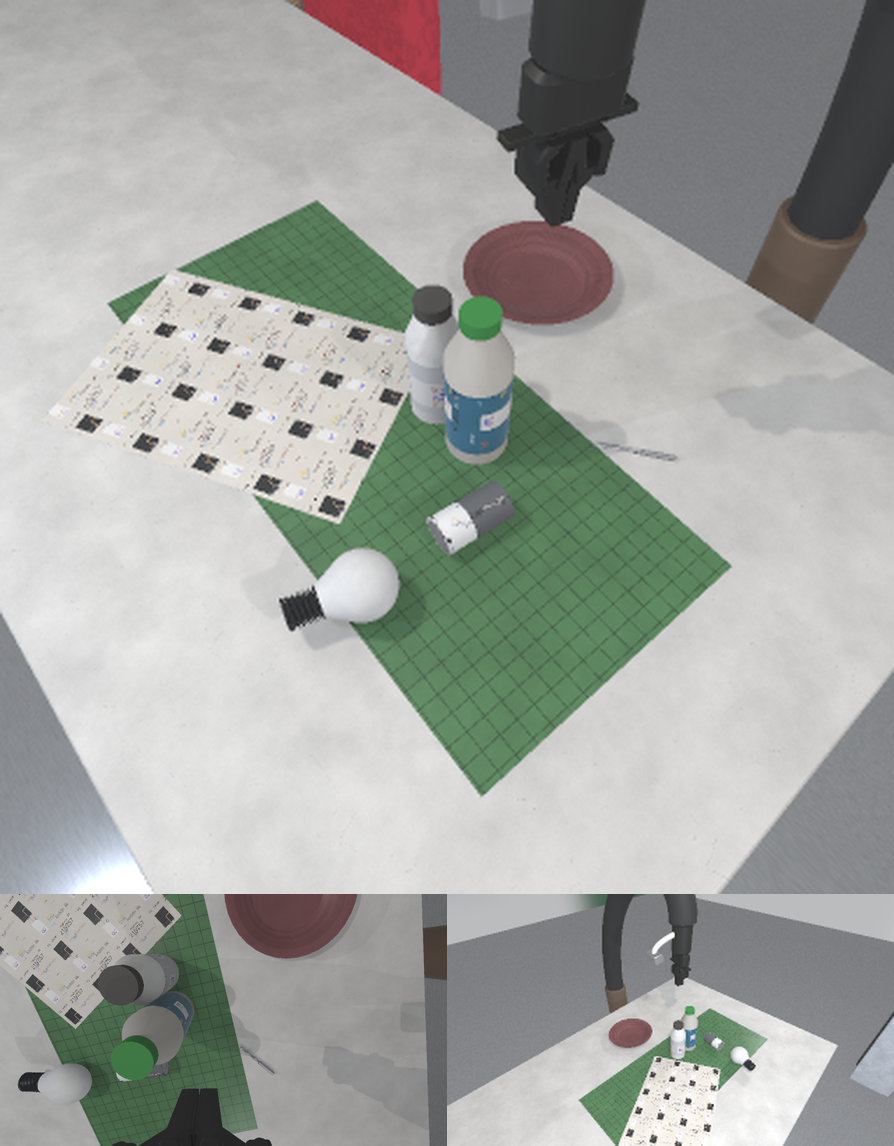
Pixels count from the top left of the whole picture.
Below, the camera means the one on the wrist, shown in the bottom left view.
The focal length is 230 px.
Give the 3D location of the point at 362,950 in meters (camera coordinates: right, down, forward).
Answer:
(0.178, -0.089, 0.291)

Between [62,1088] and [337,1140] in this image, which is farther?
[337,1140]

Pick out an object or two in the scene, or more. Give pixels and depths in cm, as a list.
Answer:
- bottle (152, 1035): 17.8 cm
- bulb (58, 1083): 28.2 cm

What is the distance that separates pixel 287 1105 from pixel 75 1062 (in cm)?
32.3

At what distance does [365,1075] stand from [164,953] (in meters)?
0.34

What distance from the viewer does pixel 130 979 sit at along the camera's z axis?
170 mm

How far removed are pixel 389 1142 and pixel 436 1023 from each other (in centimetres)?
130.2

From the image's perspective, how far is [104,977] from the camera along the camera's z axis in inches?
6.67

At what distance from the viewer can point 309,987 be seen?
304mm

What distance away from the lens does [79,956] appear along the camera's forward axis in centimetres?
28.8

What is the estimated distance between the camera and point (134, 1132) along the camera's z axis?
0.36 meters

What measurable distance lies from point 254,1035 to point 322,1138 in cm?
21.3

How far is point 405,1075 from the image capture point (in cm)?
34.2

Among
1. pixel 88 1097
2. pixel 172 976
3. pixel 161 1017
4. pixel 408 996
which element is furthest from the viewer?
pixel 88 1097

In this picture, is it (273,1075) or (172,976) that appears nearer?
(172,976)

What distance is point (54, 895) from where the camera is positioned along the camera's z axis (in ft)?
0.88

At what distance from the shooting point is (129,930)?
0.28 m

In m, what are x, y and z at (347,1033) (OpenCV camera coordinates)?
(0.174, 0.018, 0.322)
